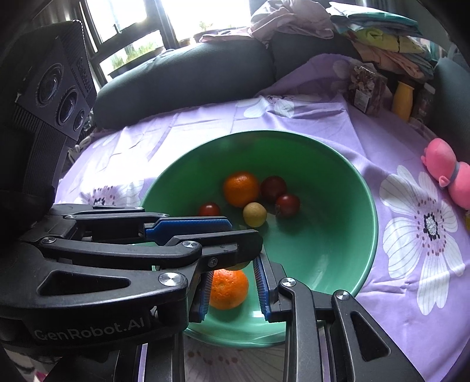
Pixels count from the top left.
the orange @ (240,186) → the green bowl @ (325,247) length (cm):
11.1
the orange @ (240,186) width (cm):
4.2
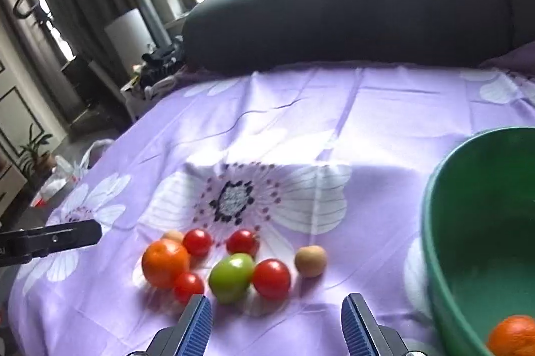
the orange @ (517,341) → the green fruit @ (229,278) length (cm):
20.3
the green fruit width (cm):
3.2
